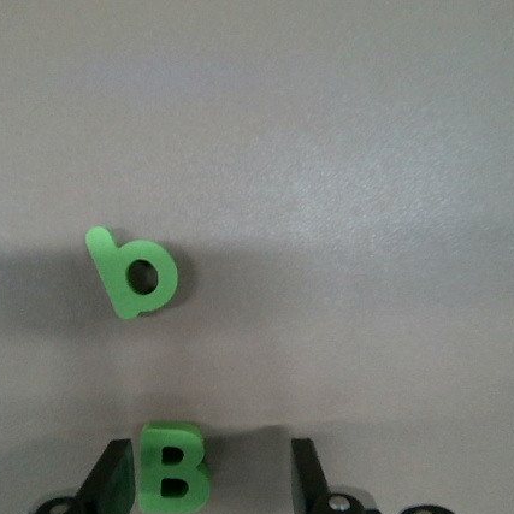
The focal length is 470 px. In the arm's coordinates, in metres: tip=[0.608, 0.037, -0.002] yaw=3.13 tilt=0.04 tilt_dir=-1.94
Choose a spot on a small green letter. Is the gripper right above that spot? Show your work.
Small green letter: at (173, 472)
Going straight down, the gripper lands at: (211, 459)
Offset right in the image ≈ -0.013 m
Offset up in the image ≈ -0.003 m
Image right, in the arm's axes = (cos(yaw), sin(yaw)) = (cos(3.13), sin(3.13)) = (-1.000, 0.012)
Image up, in the arm's axes = (-sin(yaw), cos(yaw)) = (-0.012, -1.000)
Move = offset right × image right + offset up × image up = -0.013 × (-1.000, 0.012) + (-0.003) × (-0.012, -1.000) = (0.013, 0.003) m
Target = tip + move = (0.608, 0.037) + (0.013, 0.003) = (0.621, 0.040) m
Distance to move = √(0.013² + 0.003²) = 0.013 m
Lined up (within 0.02 m)? 0.013 < 0.02, so yes
